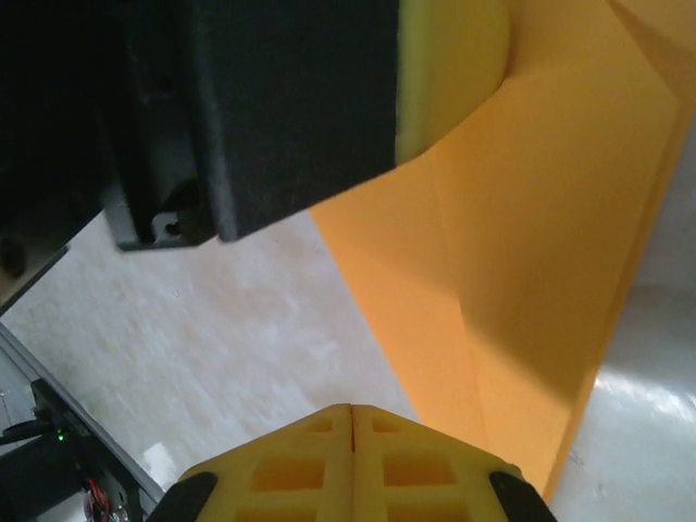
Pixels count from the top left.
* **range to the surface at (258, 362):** 18.8 centimeters
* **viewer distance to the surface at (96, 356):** 31.8 centimeters
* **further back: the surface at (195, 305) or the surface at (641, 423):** The surface at (195, 305)
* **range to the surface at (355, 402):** 15.6 centimeters
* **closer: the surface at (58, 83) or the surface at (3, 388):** The surface at (58, 83)
